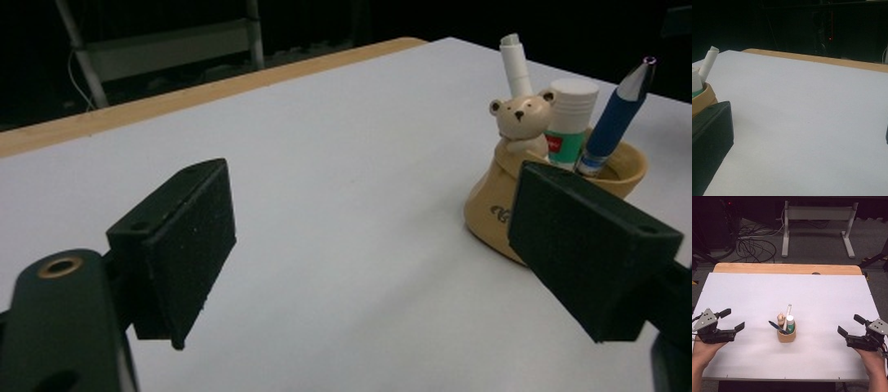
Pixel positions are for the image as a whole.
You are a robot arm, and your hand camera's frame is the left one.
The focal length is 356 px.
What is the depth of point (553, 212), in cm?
8.9
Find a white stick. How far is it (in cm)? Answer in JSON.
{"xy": [516, 65], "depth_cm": 21.8}
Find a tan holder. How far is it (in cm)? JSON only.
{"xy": [498, 203], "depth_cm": 22.4}
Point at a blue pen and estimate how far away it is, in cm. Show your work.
Pixel: (614, 115)
Endpoints: (605, 107), (628, 122)
Size in the image = √((628 − 605)² + (122 − 107)²) = 27 px
Actual size ≈ 1.1 cm
Depth = focal length × actual size ÷ size in the image = 356 × 1.1 ÷ 27 = 14.5 cm
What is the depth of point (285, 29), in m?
2.315
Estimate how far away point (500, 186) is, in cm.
22.0
